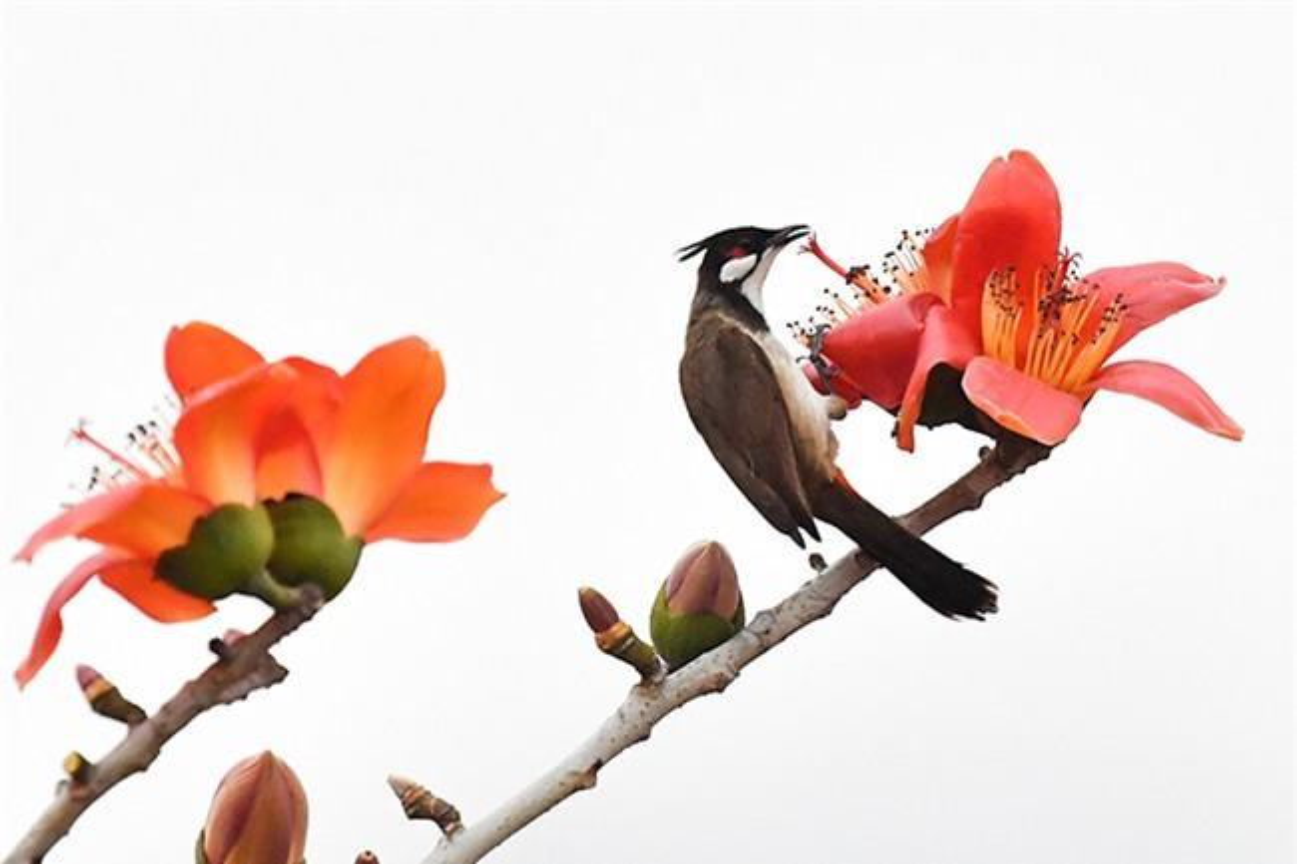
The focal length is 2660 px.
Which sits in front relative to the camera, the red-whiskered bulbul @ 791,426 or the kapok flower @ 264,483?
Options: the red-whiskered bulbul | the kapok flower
the kapok flower
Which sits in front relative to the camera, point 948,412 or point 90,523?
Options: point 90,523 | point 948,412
point 90,523
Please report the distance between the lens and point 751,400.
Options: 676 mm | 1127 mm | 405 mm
1127 mm
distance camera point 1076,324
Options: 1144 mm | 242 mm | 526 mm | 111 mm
1144 mm
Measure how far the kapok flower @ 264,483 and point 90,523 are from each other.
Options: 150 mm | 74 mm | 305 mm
74 mm
